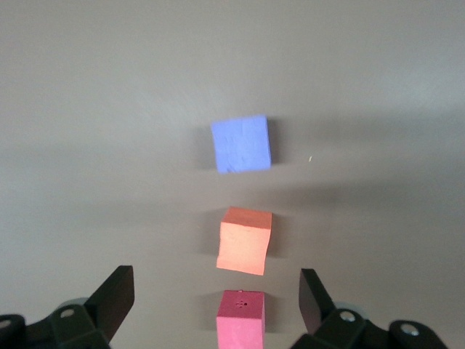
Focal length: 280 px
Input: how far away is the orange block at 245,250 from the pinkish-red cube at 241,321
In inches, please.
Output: 4 in
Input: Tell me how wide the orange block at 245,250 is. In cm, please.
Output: 6 cm
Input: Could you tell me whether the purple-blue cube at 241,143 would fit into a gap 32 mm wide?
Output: No
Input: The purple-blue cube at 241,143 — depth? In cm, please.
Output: 32 cm
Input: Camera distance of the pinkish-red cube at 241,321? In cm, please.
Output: 36 cm
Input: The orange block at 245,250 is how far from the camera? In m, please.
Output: 0.34 m
